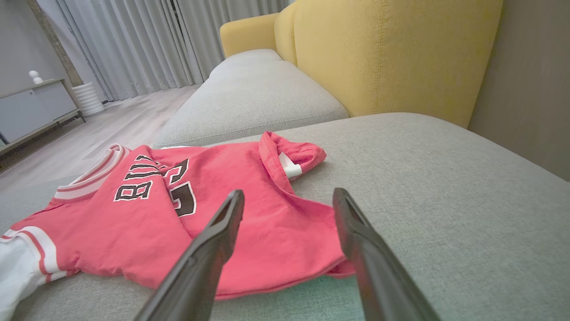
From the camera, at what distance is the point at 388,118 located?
414 mm

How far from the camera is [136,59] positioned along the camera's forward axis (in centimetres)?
303.9

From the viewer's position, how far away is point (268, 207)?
0.200m

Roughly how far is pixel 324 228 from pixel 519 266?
0.142 m

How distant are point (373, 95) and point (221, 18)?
3.290 metres

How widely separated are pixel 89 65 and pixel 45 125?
1.620m

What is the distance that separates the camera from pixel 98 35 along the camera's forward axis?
282.0 centimetres

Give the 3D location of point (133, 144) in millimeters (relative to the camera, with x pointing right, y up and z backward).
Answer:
(-1097, 249, -1569)

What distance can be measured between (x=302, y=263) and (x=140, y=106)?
3.110 metres

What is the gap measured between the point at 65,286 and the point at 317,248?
222mm

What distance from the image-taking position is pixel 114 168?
0.986ft

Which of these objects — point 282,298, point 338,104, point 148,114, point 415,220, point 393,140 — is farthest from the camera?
point 148,114

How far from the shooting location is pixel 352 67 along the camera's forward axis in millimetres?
578

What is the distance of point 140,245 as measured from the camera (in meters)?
0.180

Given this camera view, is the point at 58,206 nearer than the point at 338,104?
Yes

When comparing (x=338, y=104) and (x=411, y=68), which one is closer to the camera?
(x=411, y=68)

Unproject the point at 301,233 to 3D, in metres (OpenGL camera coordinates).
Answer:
(0.013, -0.044, -0.177)

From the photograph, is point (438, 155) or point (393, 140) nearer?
point (438, 155)

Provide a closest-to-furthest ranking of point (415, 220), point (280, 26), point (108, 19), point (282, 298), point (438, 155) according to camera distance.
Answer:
1. point (282, 298)
2. point (415, 220)
3. point (438, 155)
4. point (280, 26)
5. point (108, 19)

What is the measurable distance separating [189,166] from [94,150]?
1910 millimetres

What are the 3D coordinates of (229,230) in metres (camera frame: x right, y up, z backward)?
(-0.022, -0.021, -0.088)

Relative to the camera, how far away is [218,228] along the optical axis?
85mm

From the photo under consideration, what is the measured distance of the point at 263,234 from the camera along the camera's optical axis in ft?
0.583
